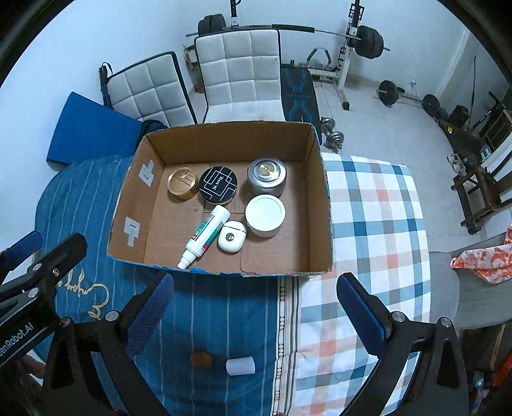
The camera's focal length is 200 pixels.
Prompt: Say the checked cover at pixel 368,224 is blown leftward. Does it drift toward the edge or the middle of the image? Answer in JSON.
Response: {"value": "the middle"}

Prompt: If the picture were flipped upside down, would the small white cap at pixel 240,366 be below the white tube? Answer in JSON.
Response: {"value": "no"}

